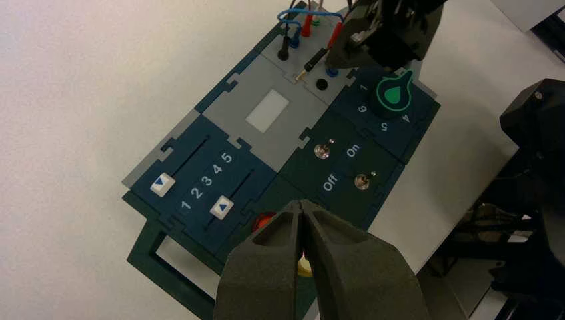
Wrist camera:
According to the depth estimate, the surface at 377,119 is 333mm from the camera.
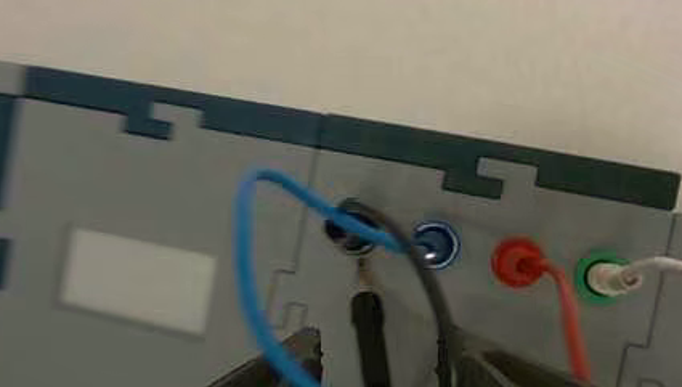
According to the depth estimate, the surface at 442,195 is 192mm from the camera.
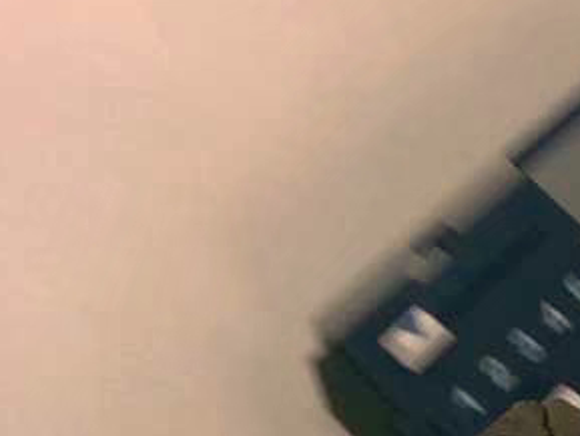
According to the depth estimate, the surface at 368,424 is 297mm from the camera.
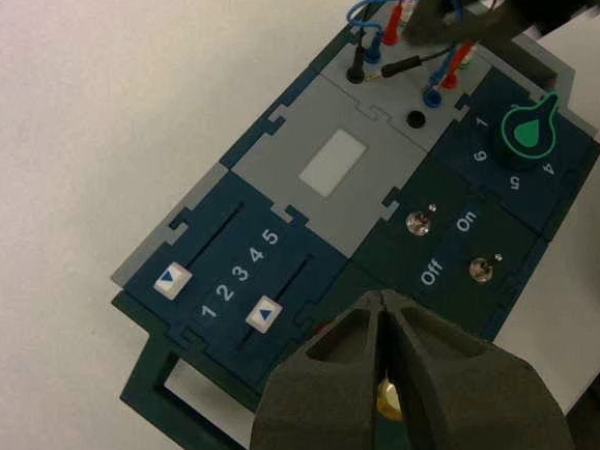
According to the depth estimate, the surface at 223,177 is 305mm from the camera.
